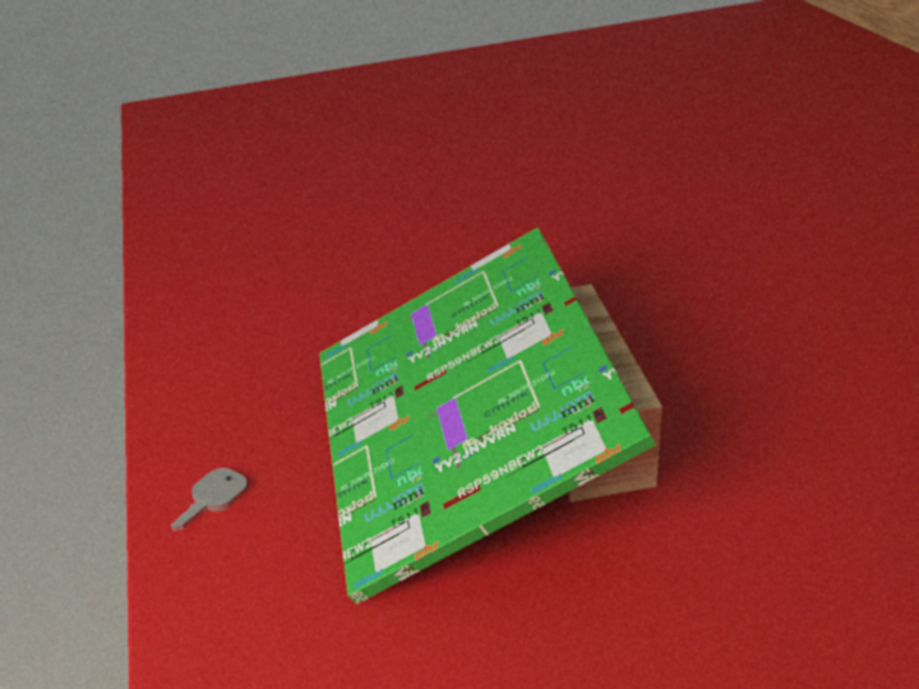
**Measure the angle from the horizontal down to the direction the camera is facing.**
35 deg.

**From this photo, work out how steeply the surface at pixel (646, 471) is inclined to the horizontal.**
90 deg.

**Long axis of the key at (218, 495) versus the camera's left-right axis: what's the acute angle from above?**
55 deg.

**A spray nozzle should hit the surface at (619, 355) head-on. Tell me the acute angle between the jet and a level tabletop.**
90 deg.

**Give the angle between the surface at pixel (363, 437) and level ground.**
25 deg.

